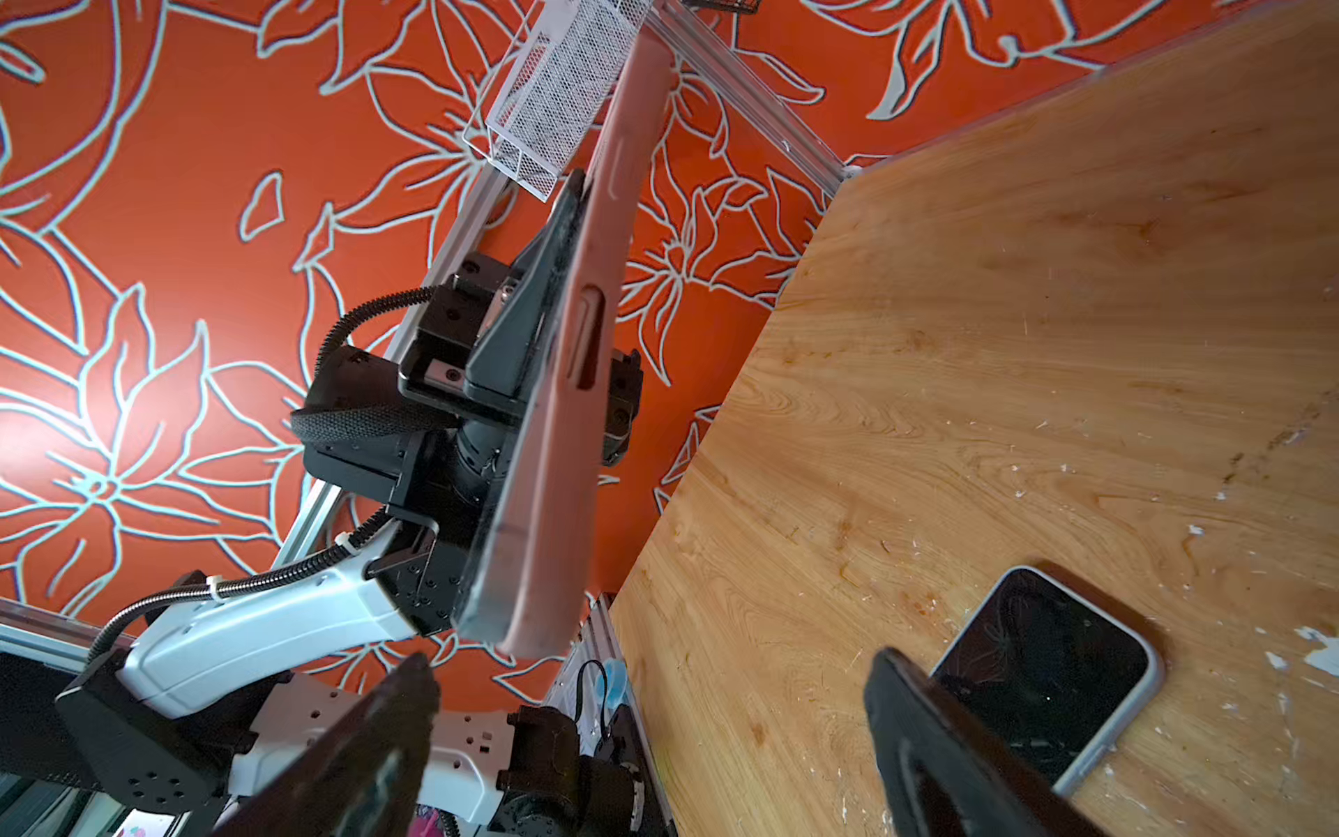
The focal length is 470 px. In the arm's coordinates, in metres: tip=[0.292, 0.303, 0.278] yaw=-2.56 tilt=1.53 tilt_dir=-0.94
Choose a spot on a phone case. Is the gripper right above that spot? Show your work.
Phone case: pixel (1104, 742)
Where the gripper would land: (649, 673)
Gap right in the image: about 0.004 m
Gap up in the image: about 0.055 m (measured in the arm's xy plane; from this camera angle, the point appears below the landing spot)
Image right, in the arm's axes = (cos(yaw), sin(yaw)) = (cos(-2.56), sin(-2.56)) = (-0.836, -0.549)
Image up, in the arm's axes = (-sin(yaw), cos(yaw)) = (0.549, -0.836)
Move = gap right * image right + gap up * image up = 0.004 * (-0.836, -0.549) + 0.055 * (0.549, -0.836) = (0.027, -0.048) m
Target = tip + move = (0.292, 0.303) + (0.027, -0.048) = (0.319, 0.255) m
Distance to move = sqrt(0.027^2 + (-0.048)^2) = 0.055 m
Lined up (within 0.02 m)? 0.055 >= 0.02, so no
